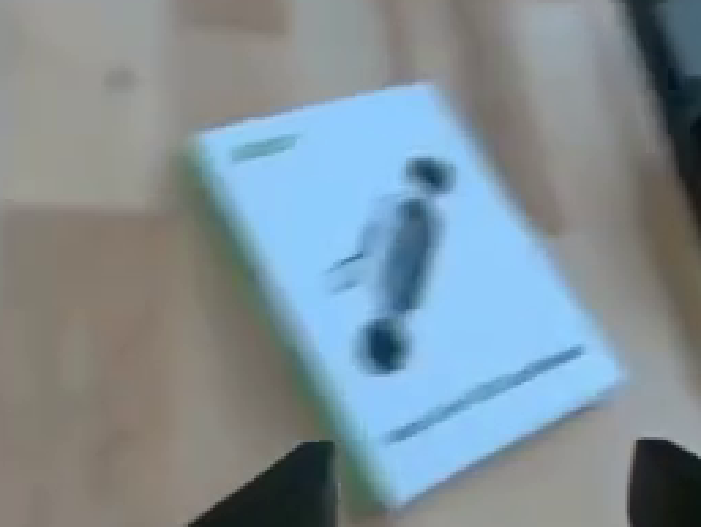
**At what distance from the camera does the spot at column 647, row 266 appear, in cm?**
approximately 30.7cm

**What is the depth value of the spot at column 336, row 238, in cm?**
approximately 25.6cm

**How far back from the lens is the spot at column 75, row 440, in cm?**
approximately 22.3cm

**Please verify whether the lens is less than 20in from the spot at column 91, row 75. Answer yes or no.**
yes

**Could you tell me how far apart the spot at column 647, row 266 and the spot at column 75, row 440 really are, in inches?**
approximately 7.8in

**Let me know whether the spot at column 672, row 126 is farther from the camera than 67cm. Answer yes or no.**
no

